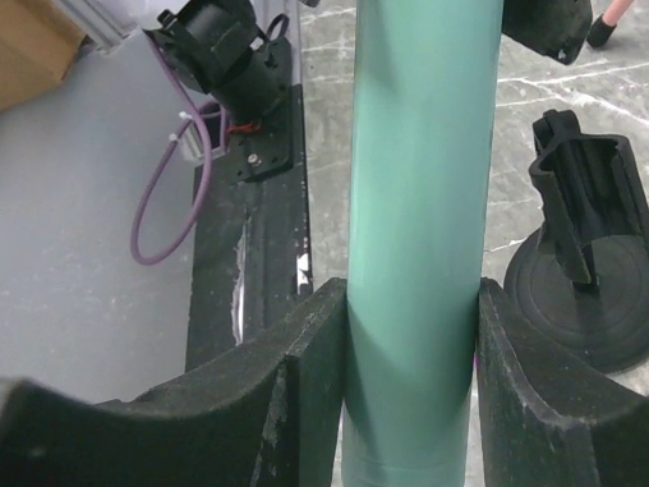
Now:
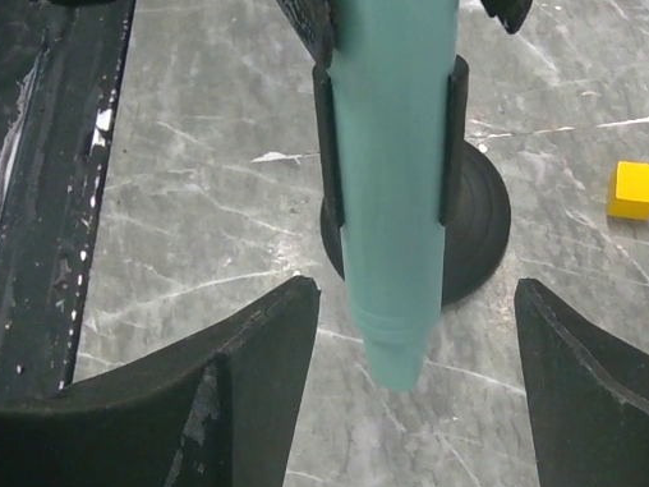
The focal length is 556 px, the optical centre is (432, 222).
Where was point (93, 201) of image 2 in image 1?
hidden
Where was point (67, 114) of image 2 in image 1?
[273, 264]
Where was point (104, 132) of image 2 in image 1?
[305, 272]
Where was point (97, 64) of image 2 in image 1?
[288, 220]
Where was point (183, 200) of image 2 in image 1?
hidden
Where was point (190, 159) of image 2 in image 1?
hidden
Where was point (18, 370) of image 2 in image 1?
hidden
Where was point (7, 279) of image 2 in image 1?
hidden
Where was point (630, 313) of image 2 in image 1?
out of view
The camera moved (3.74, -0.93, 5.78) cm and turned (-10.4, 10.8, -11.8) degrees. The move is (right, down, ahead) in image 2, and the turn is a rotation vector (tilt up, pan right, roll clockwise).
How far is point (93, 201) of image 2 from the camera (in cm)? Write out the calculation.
In image 1: hidden, so can't triangulate
Depth ≈ 36.6 cm
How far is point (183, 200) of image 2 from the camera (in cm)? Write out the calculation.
In image 1: hidden, so can't triangulate
Depth ≈ 36.2 cm
